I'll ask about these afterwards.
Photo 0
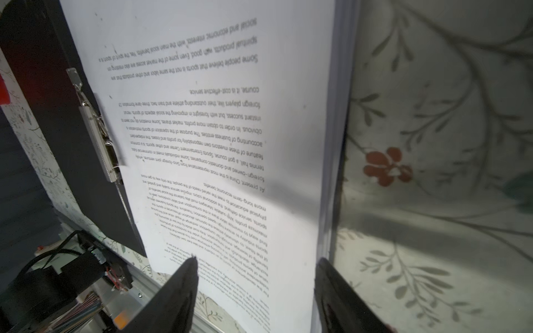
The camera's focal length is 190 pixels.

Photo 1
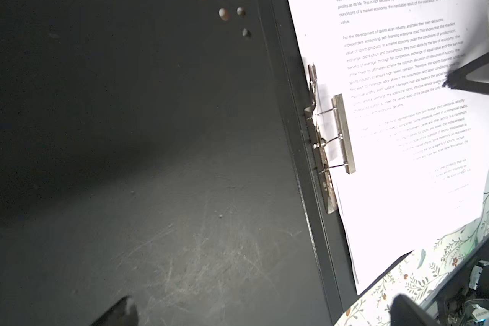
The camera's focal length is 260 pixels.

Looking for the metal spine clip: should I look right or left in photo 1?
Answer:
right
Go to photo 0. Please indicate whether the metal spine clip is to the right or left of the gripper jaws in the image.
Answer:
left
